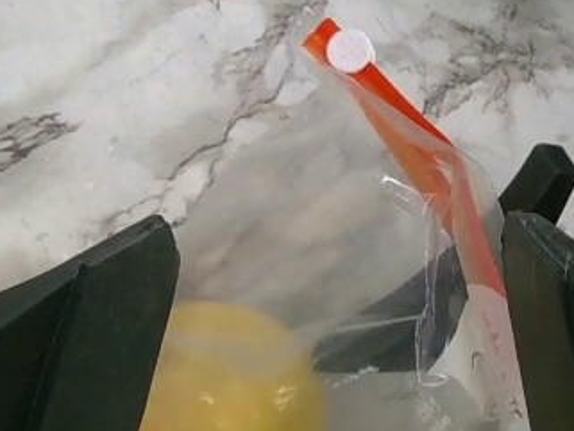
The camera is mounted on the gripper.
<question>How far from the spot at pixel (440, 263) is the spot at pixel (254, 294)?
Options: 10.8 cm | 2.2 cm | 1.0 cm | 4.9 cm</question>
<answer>10.8 cm</answer>
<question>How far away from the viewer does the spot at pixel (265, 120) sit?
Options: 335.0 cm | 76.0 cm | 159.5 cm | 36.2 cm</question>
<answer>36.2 cm</answer>
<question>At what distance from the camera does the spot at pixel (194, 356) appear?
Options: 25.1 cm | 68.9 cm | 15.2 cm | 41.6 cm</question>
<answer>25.1 cm</answer>
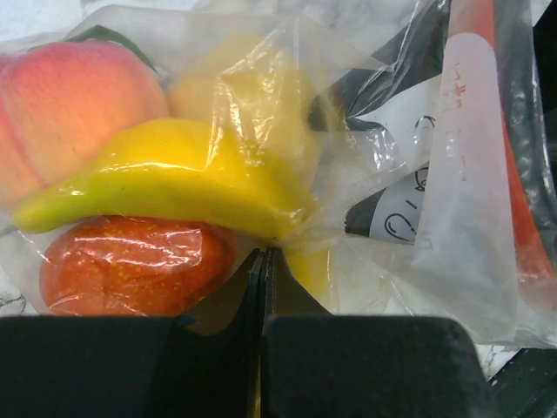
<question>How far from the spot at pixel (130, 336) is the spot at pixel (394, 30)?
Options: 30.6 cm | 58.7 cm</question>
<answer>30.6 cm</answer>
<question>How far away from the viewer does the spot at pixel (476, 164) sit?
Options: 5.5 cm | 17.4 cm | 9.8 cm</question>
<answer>9.8 cm</answer>
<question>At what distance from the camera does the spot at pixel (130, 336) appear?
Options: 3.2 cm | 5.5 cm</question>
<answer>3.2 cm</answer>
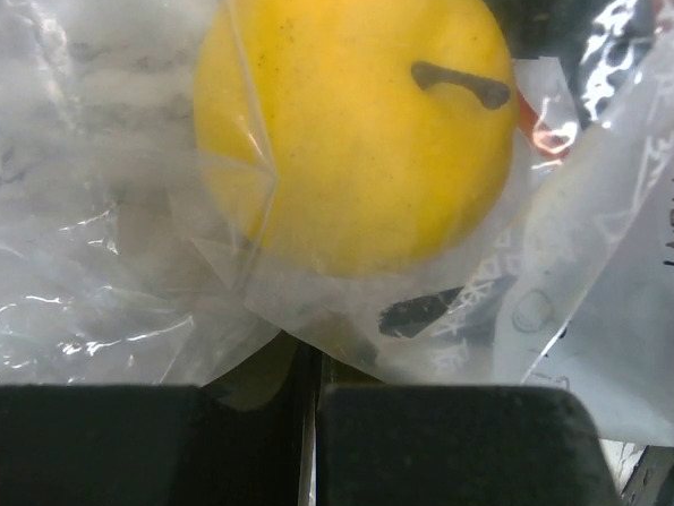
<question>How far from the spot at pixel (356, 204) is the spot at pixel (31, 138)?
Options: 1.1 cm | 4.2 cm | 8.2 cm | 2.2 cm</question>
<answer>8.2 cm</answer>
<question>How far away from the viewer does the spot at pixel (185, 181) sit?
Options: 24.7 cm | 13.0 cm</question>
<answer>13.0 cm</answer>
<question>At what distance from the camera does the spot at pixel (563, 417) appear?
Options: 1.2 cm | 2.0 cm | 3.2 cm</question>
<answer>3.2 cm</answer>
